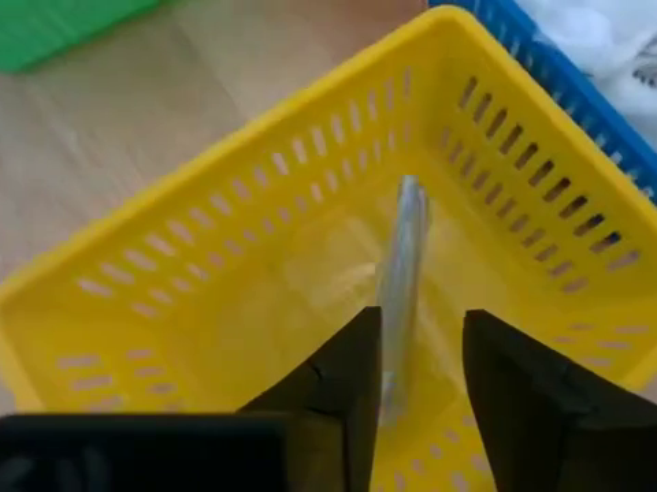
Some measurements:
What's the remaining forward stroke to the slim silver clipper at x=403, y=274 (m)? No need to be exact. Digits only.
0.05
